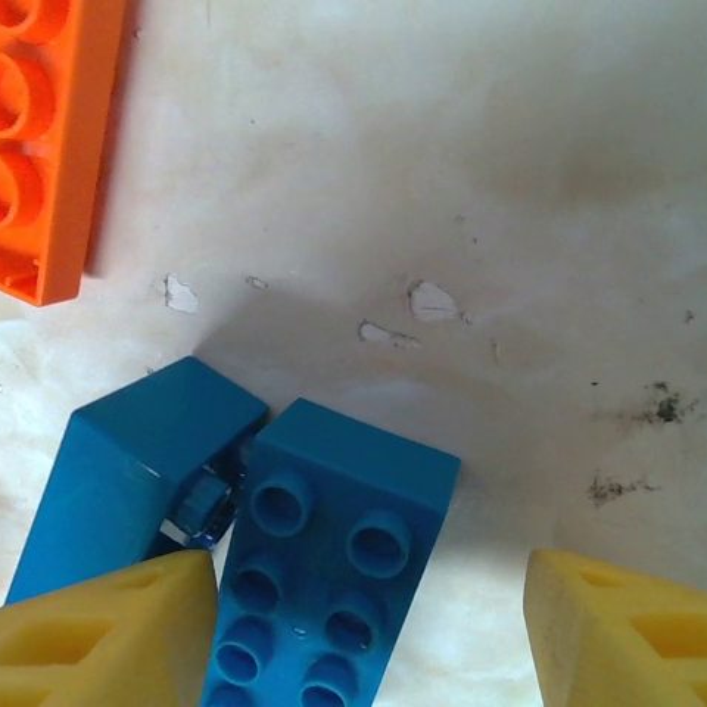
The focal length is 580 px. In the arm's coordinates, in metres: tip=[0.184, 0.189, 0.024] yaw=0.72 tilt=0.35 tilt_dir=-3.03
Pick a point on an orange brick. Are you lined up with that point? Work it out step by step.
Orange brick: pixel (6, 133)
Going straight down, the gripper lands at: (370, 578)
Error right in the picture ≈ -0.063 m
Error up in the picture ≈ 0.070 m
Picture right, in the arm's axes = (cos(yaw), sin(yaw)) = (cos(0.72), sin(0.72)) = (0.752, 0.659)
Picture up, in the arm's axes = (-sin(yaw), cos(yaw)) = (-0.659, 0.752)
Move = error right × picture right + error up × picture up = -0.063 × (0.752, 0.659) + 0.070 × (-0.659, 0.752) = (-0.094, 0.011) m
New position = tip + move = (0.184, 0.189) + (-0.094, 0.011) = (0.090, 0.200) m
Length of the move = √((-0.094)² + 0.011²) = 0.095 m
Lined up (within 0.02 m)? 0.095 ≥ 0.02, so no
